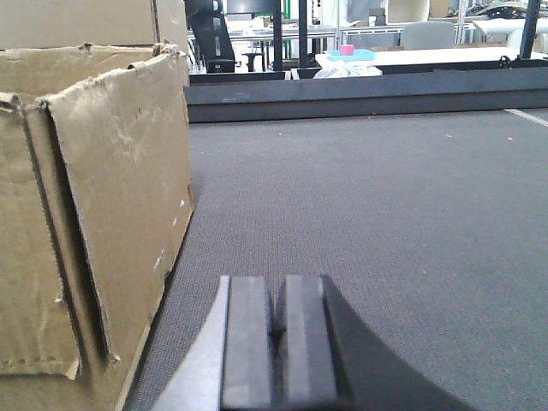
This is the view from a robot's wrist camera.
Query: 1 m — is the point at [372, 219] closer than that to the camera? (Y/N)
Result: Y
Query: Find which of the plain creased carton seen at [112, 215] and the grey mat seen at [385, 223] lies farther from the camera.
Result: The grey mat
Query: Tell me how far into the scene the point at [98, 137] sits, measured from the camera. [m]
Result: 0.202 m
Query: Please compare the point at [141, 376] and the point at [181, 26] and say which is nearer to the camera.
Result: The point at [141, 376]
Query: Order the point at [69, 25] and the point at [290, 167] by distance to the camera: which is closest?
Result: The point at [290, 167]
Query: Can you tell how far the point at [148, 96] is from the camera? [m]
Result: 0.285 m
